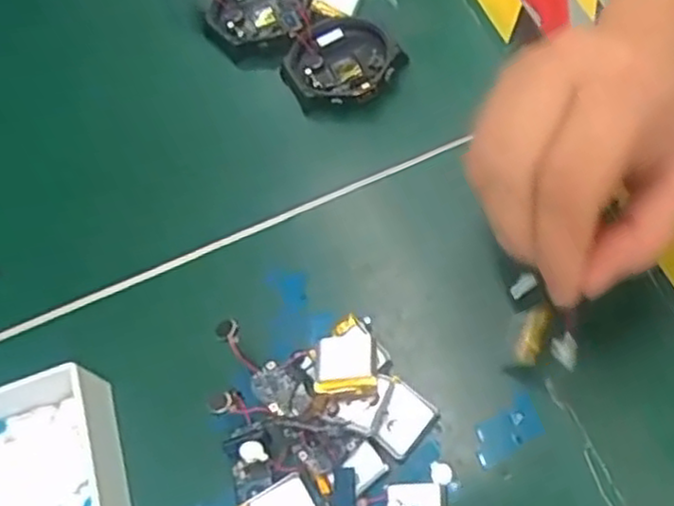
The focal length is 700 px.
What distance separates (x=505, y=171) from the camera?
21.2 cm

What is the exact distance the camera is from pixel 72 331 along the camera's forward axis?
1.007 feet

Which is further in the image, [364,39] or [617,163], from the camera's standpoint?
[364,39]

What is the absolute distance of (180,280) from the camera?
1.006 ft

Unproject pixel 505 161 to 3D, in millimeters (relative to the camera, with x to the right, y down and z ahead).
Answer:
(53, -28, 212)

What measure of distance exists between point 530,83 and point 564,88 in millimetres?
12

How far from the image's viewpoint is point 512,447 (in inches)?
9.66

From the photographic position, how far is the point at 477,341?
0.26m

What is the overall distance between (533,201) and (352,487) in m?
0.11

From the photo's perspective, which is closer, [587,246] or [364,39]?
[587,246]

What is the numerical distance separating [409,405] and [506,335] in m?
0.04

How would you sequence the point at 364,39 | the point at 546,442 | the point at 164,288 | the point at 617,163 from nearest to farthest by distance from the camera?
1. the point at 617,163
2. the point at 546,442
3. the point at 164,288
4. the point at 364,39

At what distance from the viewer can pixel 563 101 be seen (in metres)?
0.20

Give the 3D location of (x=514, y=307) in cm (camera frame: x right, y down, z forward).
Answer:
(6.8, 2.1, 26.1)

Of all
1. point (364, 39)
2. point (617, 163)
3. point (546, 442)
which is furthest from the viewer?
point (364, 39)

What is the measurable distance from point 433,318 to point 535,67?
0.11m

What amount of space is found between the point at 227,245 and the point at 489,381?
12.3 cm

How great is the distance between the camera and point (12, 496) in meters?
0.27

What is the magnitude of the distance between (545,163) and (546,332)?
0.07m

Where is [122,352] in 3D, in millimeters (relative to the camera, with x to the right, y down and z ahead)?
(-78, 37, 298)

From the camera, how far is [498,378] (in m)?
0.25

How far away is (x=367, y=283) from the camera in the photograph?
11.31 inches
